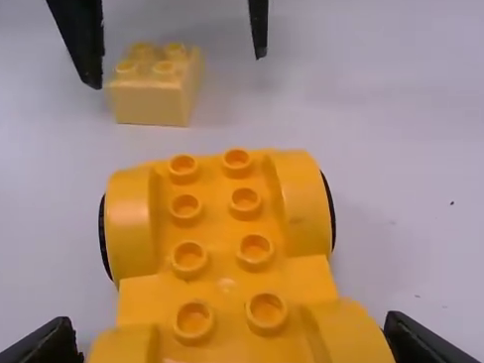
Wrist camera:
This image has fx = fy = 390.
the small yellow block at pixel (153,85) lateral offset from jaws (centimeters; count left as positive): 3.0
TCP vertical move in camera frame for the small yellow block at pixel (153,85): up
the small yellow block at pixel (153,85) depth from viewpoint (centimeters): 15.4
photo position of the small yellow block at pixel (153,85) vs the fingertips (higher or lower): higher
